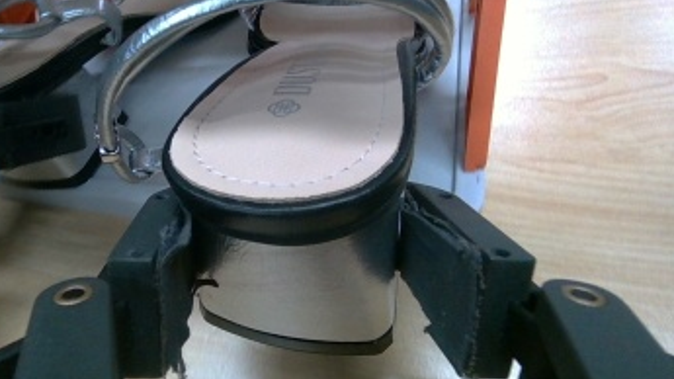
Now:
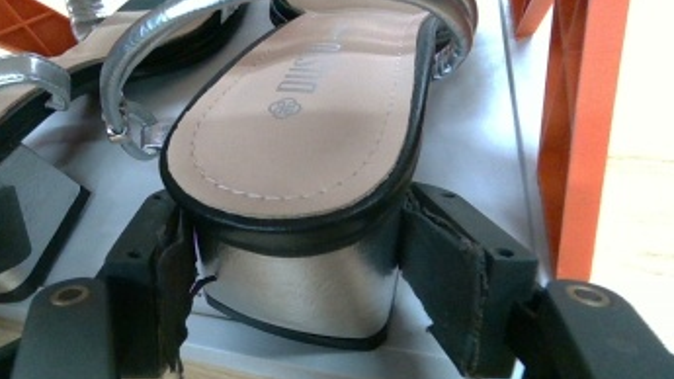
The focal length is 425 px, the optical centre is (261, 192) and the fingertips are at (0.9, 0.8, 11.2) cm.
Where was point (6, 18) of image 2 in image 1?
out of view
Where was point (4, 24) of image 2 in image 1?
out of view
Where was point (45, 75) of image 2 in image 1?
[109, 11]
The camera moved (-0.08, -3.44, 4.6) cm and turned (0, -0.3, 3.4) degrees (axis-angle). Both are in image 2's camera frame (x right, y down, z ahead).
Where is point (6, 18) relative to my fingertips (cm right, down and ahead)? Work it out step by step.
Match in image 1: out of view, so can't triangulate
Depth ≈ 21.1 cm
Right of the camera ≈ -12.8 cm
Down from the camera ≈ -8.7 cm
Offset = (right, down, depth) - fingertips = (-12.8, -8.7, 21.1) - (0.9, 0.8, 11.2) = (-13.7, -9.5, 9.9) cm
Is that point where the fingertips would close? no
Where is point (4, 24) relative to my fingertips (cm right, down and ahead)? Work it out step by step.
Match in image 1: out of view, so can't triangulate
Depth ≈ 21.0 cm
Right of the camera = (x - centre x) * depth / focal length = (4 - 261) * 21.0 / 425 = -12.7 cm
Down from the camera = (y - centre y) * depth / focal length = (24 - 192) * 21.0 / 425 = -8.3 cm
Offset = (right, down, depth) - fingertips = (-12.7, -8.3, 21.0) - (0.9, 0.8, 11.2) = (-13.6, -9.1, 9.8) cm
Is that point where the fingertips would close? no
